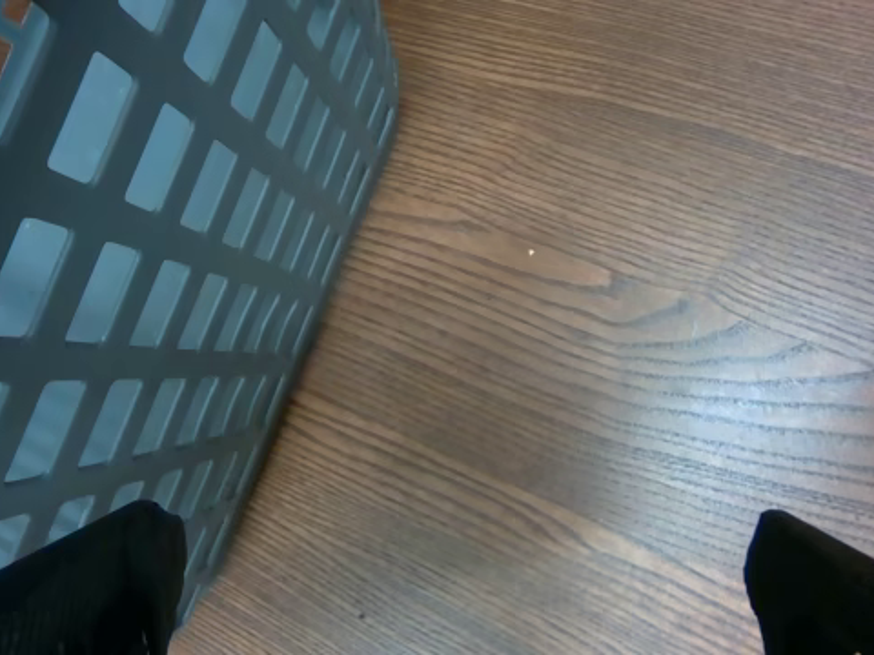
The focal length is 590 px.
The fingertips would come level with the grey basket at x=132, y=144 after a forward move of 7 centimetres.
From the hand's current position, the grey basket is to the left.
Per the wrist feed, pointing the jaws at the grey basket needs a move up.
